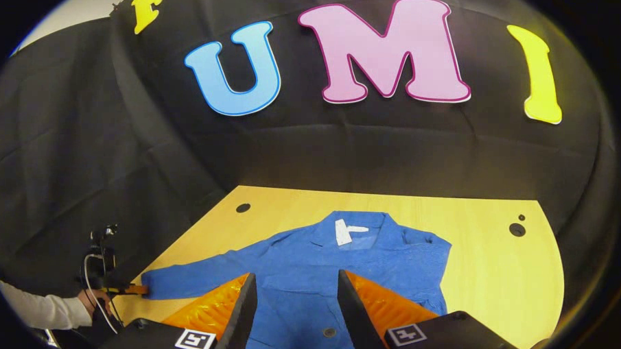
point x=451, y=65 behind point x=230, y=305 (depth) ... 27.0 centimeters
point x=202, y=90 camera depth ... 65.1 centimeters
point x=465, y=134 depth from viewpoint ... 45.0 centimeters
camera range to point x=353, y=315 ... 9.8 centimeters
